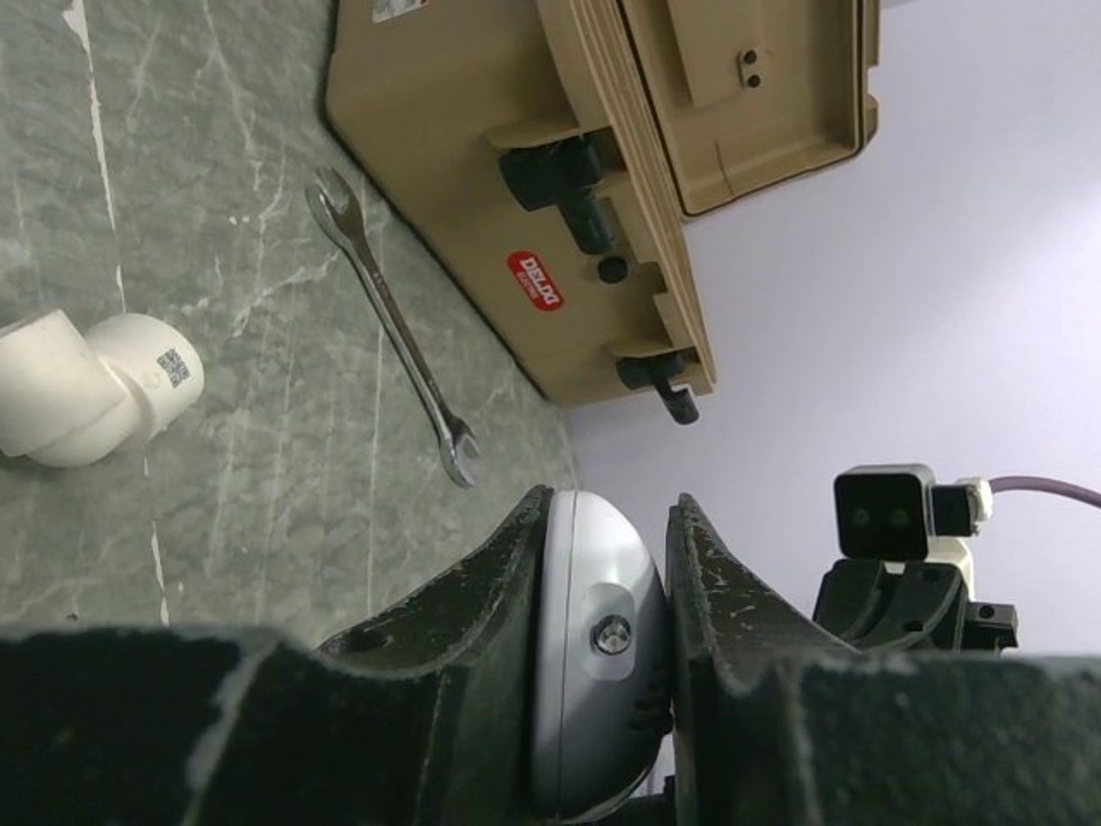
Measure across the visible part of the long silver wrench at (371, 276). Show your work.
Physical span ≈ 20.9 cm
Edge pixels: (316, 171), (466, 458)
Span in the image = sqrt((466 - 316)^2 + (458 - 171)^2) = 324 px
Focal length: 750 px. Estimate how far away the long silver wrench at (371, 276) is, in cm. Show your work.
Depth = focal length * physical span / span in the image = 750 * 20.9 / 324 = 48.4 cm
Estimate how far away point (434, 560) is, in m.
0.460
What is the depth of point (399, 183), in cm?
49.6
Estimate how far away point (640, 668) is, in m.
0.107
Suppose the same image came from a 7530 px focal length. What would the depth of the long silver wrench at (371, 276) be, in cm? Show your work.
Depth = focal length * physical span / span in the image = 7530 * 20.9 / 324 = 485.7 cm
